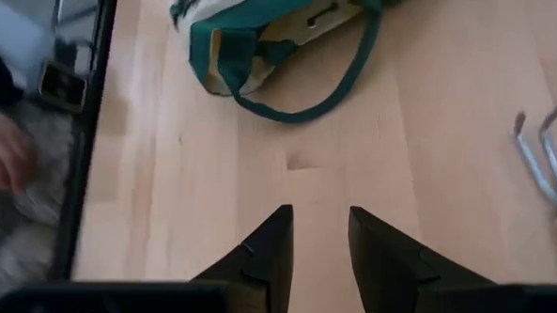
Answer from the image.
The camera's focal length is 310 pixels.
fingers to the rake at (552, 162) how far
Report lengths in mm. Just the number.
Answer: 168
